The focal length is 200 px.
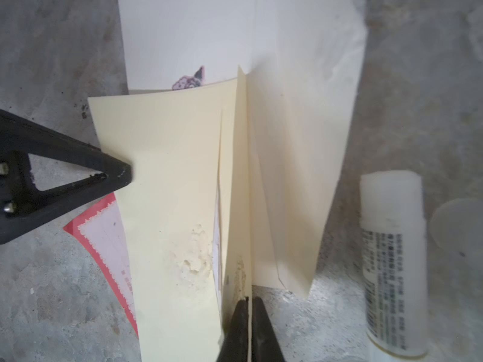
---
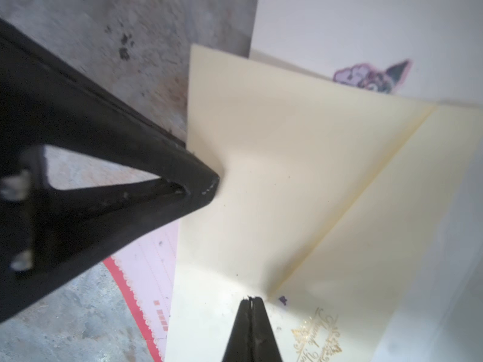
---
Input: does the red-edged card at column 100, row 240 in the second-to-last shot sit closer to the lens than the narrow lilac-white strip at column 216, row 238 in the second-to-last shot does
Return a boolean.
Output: False
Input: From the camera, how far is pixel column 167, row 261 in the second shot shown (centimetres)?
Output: 12.2
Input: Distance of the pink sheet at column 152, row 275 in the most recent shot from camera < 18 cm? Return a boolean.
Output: True
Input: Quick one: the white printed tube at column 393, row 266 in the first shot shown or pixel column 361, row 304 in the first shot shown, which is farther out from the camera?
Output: pixel column 361, row 304 in the first shot shown
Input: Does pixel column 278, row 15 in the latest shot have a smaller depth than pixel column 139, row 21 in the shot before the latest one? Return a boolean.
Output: True
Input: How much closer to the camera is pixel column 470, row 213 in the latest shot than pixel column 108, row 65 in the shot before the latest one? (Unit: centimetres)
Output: 9.1
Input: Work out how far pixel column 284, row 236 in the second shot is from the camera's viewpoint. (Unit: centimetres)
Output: 9.8
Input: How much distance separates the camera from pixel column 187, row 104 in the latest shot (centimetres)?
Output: 10.3
